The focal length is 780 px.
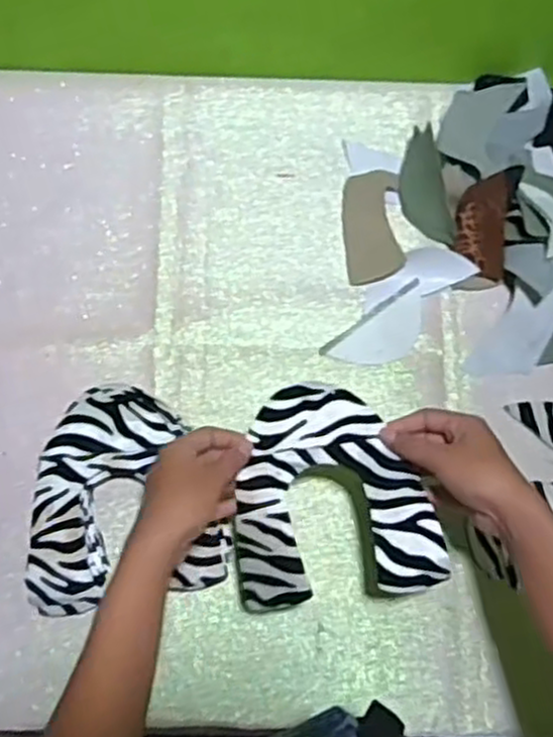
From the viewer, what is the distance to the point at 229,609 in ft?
2.135

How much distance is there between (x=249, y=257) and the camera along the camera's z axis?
739 mm

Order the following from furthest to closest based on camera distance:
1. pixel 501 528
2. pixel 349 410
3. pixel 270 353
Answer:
pixel 270 353, pixel 349 410, pixel 501 528

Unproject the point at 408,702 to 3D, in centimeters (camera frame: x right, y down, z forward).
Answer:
(10.9, 27.6, 64.3)

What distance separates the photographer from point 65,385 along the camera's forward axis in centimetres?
69.0

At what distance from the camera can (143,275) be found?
2.382 ft

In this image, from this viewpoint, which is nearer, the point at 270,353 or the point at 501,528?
the point at 501,528

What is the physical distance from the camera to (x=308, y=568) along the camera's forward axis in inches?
26.10

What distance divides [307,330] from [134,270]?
0.170m

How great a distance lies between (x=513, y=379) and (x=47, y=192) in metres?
0.469

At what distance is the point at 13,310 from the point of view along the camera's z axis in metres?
0.707

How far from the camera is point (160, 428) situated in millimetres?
649

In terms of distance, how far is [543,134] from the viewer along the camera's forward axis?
2.519 feet

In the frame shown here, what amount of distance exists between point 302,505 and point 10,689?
0.931 feet

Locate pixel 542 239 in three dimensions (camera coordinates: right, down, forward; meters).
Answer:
(0.229, -0.111, 0.688)

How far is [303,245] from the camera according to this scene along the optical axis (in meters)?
0.742

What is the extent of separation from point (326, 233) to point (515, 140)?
7.91 inches

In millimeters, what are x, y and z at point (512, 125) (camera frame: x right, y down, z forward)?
(222, -229, 756)

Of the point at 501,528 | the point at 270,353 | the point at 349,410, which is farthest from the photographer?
the point at 270,353

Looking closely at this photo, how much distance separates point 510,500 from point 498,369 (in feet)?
0.730

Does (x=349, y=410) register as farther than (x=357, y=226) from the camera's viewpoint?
No

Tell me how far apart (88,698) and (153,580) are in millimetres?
87

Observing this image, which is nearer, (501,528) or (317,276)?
(501,528)
